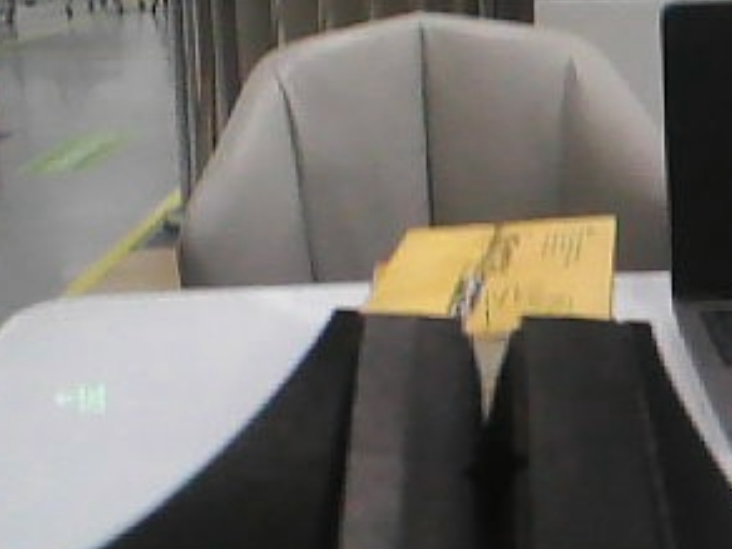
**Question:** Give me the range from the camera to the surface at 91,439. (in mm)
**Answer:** Around 725 mm

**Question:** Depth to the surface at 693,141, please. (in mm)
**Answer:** Around 820 mm

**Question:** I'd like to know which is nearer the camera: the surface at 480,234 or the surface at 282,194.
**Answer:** The surface at 480,234

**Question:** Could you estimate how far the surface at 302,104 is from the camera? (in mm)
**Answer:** Around 1174 mm

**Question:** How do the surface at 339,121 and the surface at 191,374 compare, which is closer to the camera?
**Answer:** The surface at 191,374

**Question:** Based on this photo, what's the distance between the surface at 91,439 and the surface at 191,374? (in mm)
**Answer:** Around 98 mm

